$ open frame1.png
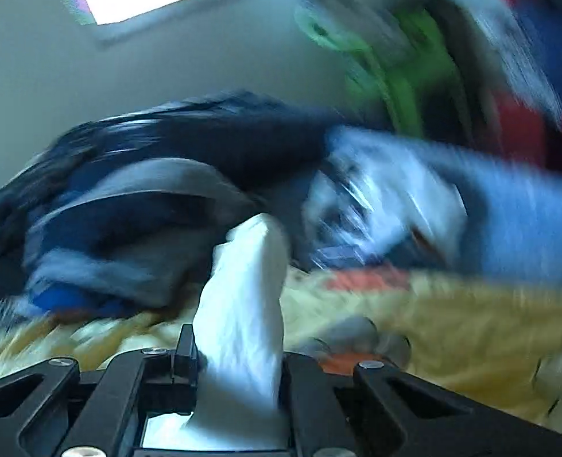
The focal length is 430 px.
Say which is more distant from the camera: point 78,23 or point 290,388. It's point 78,23.
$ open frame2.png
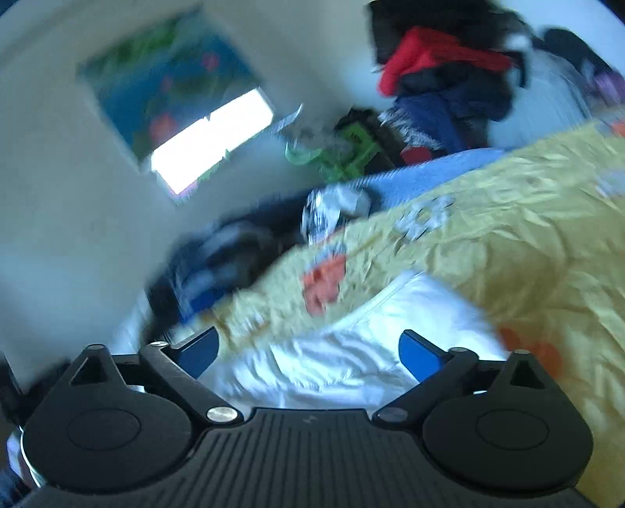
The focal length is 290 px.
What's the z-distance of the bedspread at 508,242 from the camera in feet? 0.9 feet or so.
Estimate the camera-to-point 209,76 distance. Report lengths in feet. Estimated at 6.2 feet.
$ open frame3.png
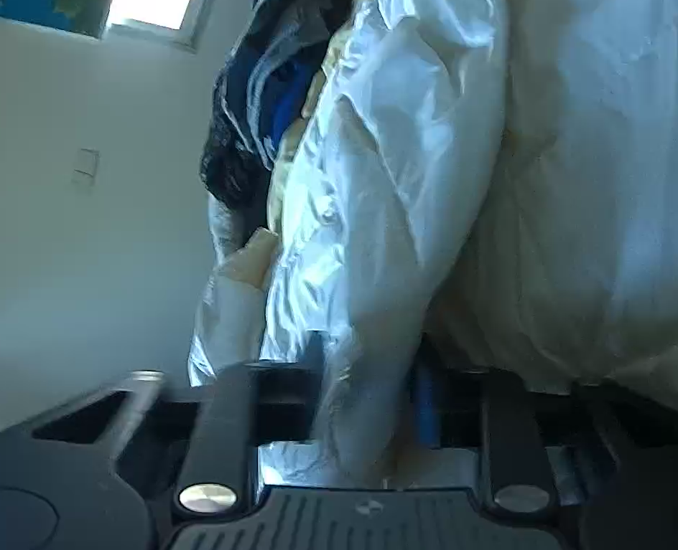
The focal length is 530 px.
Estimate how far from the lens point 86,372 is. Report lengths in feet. 7.0 feet.
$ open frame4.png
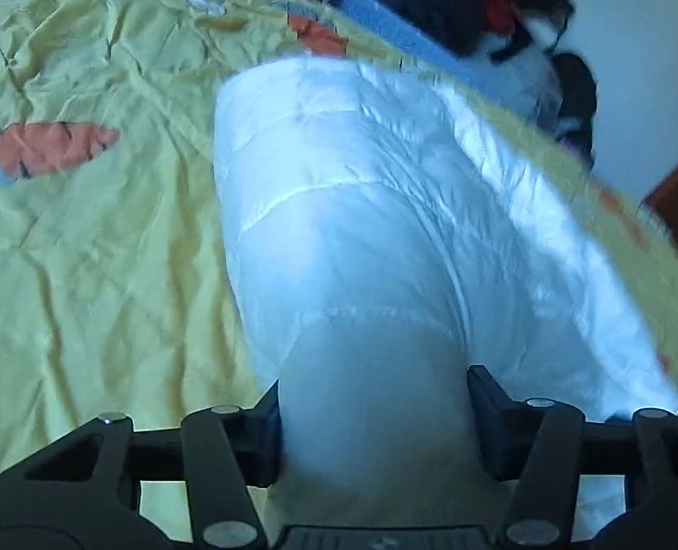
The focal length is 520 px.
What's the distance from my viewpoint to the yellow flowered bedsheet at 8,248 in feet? 0.7 feet.
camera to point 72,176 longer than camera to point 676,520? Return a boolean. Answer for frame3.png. True
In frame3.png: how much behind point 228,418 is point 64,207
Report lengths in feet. The gap is 6.2 feet.
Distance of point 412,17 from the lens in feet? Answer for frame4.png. Its depth is about 4.8 feet.
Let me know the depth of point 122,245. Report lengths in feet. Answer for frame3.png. That's 6.7 feet.
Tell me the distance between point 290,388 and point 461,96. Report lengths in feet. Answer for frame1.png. It comes to 6.2 feet.
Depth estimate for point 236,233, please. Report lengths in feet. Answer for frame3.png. 3.4 feet.
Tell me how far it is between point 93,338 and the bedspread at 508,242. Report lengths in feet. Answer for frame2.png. About 7.6 feet apart.
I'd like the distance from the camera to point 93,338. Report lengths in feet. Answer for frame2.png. Point 93,338 sits about 5.3 feet away.
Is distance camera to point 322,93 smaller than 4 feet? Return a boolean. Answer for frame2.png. False
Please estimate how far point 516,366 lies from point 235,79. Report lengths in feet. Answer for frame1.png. Around 6.0 feet, point to point.
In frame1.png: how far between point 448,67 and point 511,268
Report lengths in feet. About 5.2 feet, straight-line.
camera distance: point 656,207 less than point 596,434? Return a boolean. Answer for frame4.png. False
